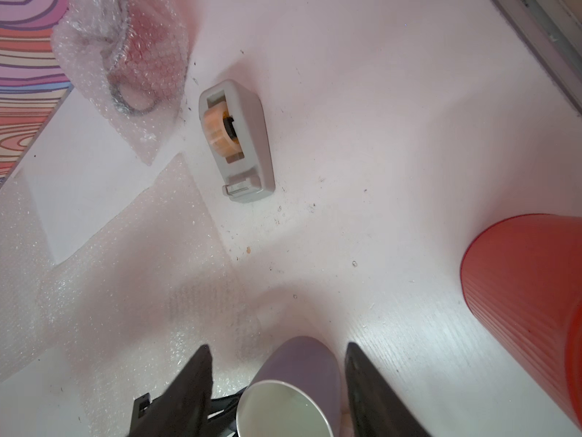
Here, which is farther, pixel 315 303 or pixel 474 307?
pixel 315 303

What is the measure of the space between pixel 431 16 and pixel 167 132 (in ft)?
1.100

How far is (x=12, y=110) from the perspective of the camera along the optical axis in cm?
41.8

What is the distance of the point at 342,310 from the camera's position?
269 mm

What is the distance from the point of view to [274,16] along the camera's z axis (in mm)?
287

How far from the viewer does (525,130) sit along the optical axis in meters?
0.218

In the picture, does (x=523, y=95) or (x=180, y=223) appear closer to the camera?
(x=523, y=95)

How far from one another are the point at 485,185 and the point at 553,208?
0.051 meters

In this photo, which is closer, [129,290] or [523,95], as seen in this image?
[523,95]

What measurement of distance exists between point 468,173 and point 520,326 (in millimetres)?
132

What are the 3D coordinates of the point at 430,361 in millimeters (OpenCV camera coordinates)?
(135, 130, 243)

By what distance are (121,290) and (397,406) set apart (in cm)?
43.8

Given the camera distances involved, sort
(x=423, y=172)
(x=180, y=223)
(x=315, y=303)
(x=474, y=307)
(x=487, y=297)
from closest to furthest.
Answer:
(x=487, y=297) < (x=474, y=307) < (x=423, y=172) < (x=315, y=303) < (x=180, y=223)

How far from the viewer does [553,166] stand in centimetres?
21.3

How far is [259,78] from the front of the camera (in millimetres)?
294

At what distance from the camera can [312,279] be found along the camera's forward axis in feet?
0.915

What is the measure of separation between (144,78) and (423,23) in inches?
11.88

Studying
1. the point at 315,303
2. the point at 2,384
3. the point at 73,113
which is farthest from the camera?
the point at 2,384

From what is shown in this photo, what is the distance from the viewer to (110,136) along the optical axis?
38.2 centimetres

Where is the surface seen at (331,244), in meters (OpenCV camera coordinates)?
(0.044, 0.026, 0.271)

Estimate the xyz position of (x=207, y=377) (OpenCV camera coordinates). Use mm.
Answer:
(-28, 49, 80)

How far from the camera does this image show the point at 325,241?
0.273m

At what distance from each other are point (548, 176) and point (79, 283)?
0.632m
